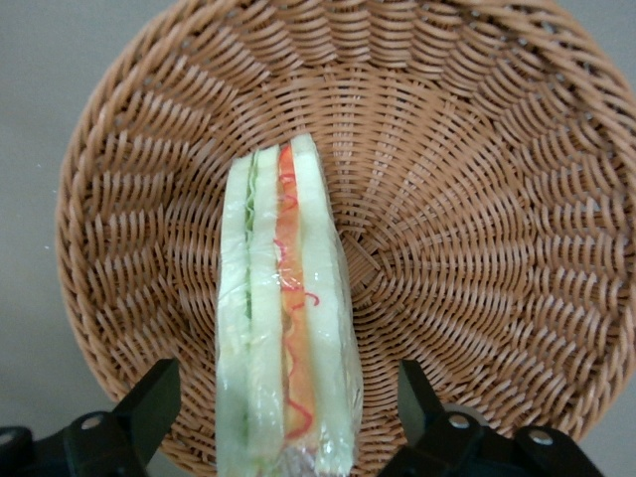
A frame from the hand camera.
finger-to-sandwich seen at <288, 319> gap (centimetres):
2.8
